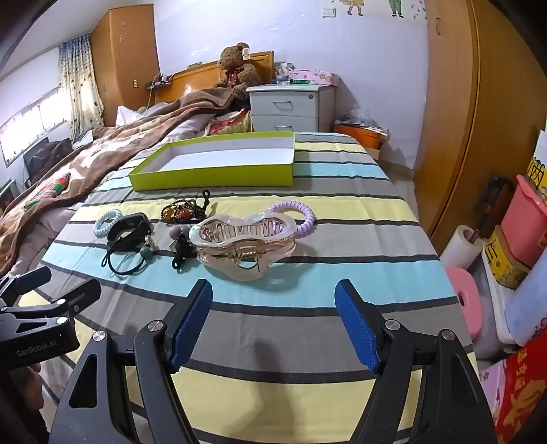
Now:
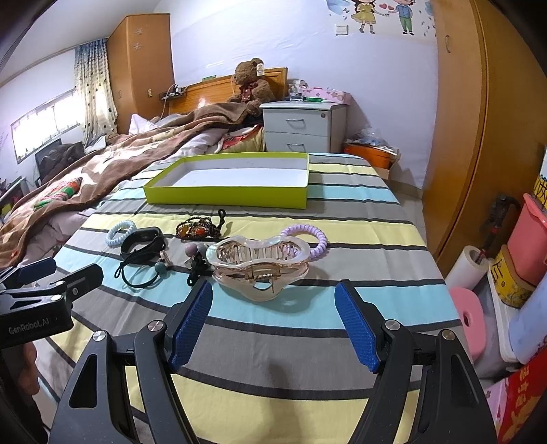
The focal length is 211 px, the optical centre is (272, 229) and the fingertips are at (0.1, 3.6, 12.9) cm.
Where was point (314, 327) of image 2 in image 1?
[302, 305]
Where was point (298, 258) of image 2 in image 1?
[283, 234]
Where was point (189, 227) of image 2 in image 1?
[174, 211]
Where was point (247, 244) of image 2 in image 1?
[230, 222]
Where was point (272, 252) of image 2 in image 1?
[258, 230]
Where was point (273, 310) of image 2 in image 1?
[259, 289]
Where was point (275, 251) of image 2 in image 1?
[260, 229]
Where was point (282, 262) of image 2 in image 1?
[266, 238]
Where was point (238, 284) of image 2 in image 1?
[223, 264]
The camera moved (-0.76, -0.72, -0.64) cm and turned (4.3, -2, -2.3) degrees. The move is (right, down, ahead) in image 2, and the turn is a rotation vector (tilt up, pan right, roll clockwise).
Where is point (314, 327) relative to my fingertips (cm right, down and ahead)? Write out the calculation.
Match in image 1: (302, 305)
Lens distortion: small
Without the rotation = (302, 305) rotated by (-4.3, 2, 2.3) degrees = (307, 325)
Parallax in x = 307 − 314 = -7 px, too small to triangulate
Estimated depth ≈ 15.4 cm
Right of the camera ≈ 3.4 cm
Down from the camera ≈ 7.8 cm
Offset = (right, down, depth) − fingertips = (3.4, 7.8, 15.4) − (0.1, 3.6, 12.9) = (3.3, 4.2, 2.5) cm
Would closing now pinch that exact spot? no
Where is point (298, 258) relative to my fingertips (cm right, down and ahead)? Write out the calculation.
Match in image 1: (283, 234)
Lens distortion: small
Without the rotation = (283, 234) rotated by (-4.3, 2, 2.3) degrees = (290, 251)
Parallax in x = 290 − 298 = -8 px, too small to triangulate
Estimated depth ≈ 17.6 cm
Right of the camera = (x − centre x) × depth ÷ focal length = (298 − 272) × 17.6 ÷ 211 = 2.2 cm
Down from the camera = (y − centre y) × depth ÷ focal length = (258 − 229) × 17.6 ÷ 211 = 2.4 cm
Offset = (right, down, depth) − fingertips = (2.2, 2.4, 17.6) − (0.1, 3.6, 12.9) = (2.1, -1.2, 4.7) cm
Would closing now pinch that exact spot? no
